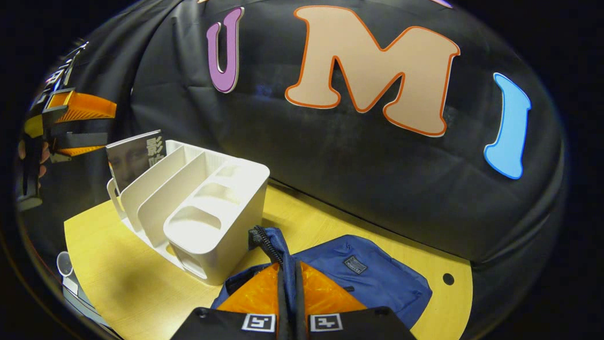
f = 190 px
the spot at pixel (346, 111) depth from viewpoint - 15.4 inches
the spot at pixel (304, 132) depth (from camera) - 18.7 inches
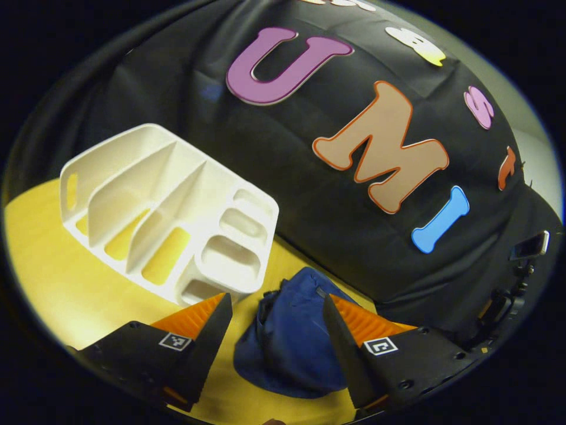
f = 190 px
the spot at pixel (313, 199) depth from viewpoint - 20.0 inches
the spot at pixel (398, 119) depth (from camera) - 13.1 inches
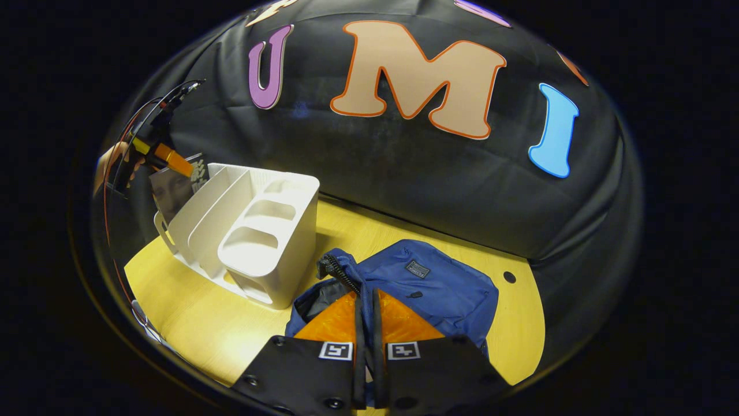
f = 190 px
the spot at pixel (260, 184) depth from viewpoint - 15.5 inches
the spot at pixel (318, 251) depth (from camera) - 17.2 inches
